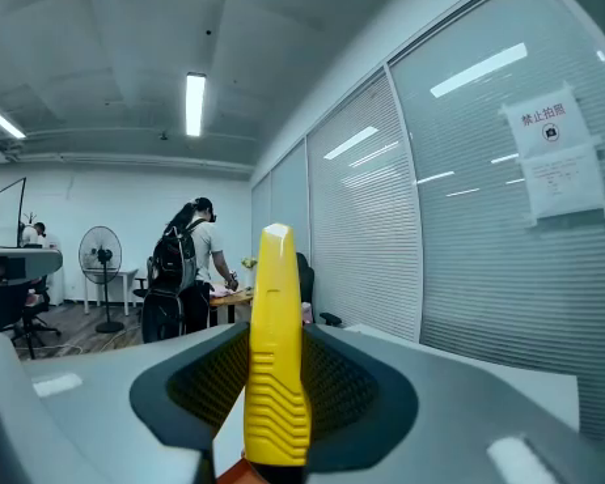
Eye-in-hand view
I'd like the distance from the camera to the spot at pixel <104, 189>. 2445 mm
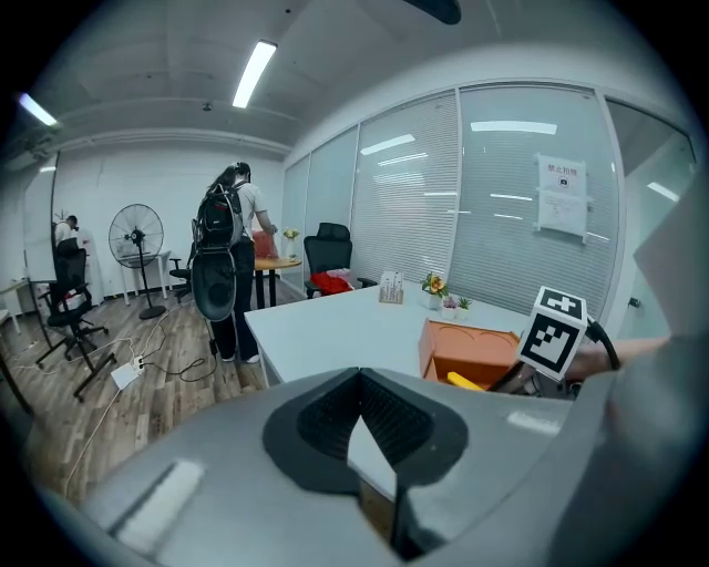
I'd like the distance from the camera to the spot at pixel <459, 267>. 1037 mm
